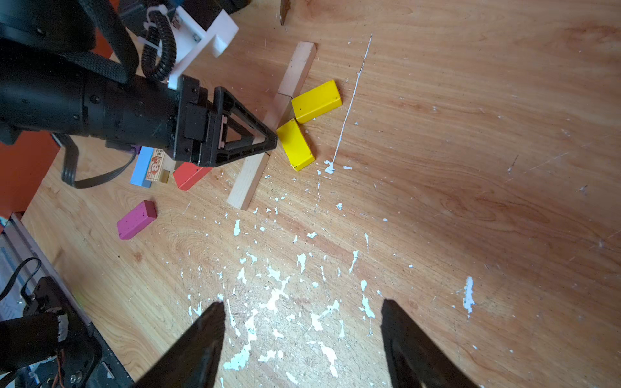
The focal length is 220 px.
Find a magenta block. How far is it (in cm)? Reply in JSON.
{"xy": [143, 214], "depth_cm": 32.5}
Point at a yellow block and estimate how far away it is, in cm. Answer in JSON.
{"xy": [320, 100], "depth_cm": 27.1}
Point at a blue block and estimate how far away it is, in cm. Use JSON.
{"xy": [139, 175], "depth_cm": 34.9}
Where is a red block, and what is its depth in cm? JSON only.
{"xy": [188, 174], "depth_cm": 31.3}
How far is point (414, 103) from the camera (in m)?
0.25
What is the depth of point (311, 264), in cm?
24.6
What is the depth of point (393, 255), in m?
0.22
